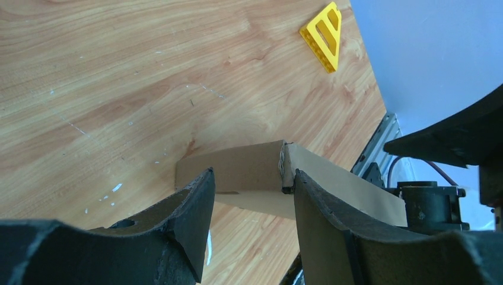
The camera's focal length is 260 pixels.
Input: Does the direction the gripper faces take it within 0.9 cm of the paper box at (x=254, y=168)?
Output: Nope
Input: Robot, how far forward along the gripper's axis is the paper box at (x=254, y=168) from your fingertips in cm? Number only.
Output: 1.9
